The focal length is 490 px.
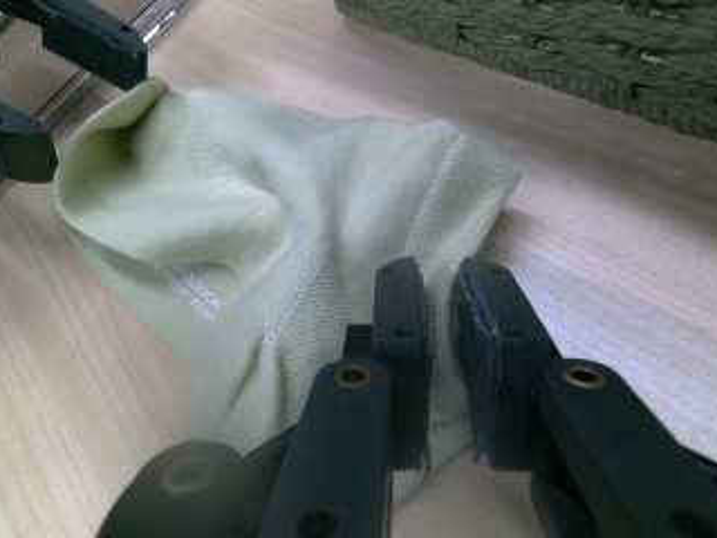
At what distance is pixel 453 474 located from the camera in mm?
103

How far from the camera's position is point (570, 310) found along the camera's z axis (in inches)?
4.28

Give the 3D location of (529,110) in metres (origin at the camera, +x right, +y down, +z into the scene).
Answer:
(0.049, -0.045, 0.136)

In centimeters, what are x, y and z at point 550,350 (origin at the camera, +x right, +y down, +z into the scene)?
(2.9, 1.2, 7.1)

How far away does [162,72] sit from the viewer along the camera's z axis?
0.219m

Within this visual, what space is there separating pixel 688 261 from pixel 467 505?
7.2cm

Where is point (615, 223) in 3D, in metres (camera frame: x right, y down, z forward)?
(0.062, -0.011, 0.113)

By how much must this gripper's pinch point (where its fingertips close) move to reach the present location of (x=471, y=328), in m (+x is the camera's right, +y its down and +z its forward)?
(0.002, 0.002, -0.028)

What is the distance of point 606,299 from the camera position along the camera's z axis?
0.350 feet

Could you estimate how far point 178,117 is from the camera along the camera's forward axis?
17.1cm

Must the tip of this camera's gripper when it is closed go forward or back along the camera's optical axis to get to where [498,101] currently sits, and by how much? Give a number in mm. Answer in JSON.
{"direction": "forward", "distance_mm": 30}

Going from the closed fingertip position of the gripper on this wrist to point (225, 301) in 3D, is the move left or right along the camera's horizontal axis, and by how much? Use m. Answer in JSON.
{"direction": "left", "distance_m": 0.054}

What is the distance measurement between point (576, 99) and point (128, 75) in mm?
149

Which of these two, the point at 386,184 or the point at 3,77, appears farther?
the point at 3,77

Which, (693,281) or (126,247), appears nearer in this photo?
(693,281)

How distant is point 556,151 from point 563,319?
48mm

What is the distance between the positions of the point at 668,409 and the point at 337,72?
0.479ft

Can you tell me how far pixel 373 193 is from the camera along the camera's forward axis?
110 millimetres

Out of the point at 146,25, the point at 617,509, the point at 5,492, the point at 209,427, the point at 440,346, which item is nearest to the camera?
the point at 617,509

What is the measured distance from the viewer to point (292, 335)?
4.17 inches

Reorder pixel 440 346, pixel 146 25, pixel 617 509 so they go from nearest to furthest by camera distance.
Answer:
pixel 617 509, pixel 440 346, pixel 146 25

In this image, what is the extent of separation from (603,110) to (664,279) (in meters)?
0.051

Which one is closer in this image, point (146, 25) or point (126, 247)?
point (126, 247)

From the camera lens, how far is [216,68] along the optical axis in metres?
0.205

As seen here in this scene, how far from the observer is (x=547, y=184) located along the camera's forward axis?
12.4 cm

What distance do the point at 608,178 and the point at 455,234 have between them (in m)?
0.046

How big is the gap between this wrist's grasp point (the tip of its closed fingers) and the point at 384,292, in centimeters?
2.8
